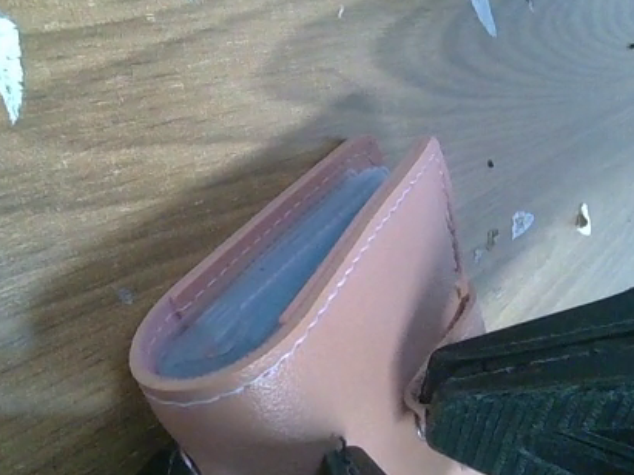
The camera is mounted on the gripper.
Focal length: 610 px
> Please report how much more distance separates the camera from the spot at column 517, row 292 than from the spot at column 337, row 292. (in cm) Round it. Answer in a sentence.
With the spot at column 337, row 292 set to zero depth, the spot at column 517, row 292 sits at 11 cm.
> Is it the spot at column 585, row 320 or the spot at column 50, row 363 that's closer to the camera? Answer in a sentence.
Weighing the spot at column 585, row 320 against the spot at column 50, row 363 for camera distance, the nearer is the spot at column 50, row 363.
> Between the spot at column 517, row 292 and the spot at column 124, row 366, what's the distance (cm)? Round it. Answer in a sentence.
In the real scene, the spot at column 517, row 292 and the spot at column 124, row 366 are separated by 15 cm, point to point.
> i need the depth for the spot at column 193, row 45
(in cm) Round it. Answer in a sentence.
The image puts the spot at column 193, row 45 at a depth of 9 cm.
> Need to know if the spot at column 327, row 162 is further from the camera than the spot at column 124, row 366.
Yes.
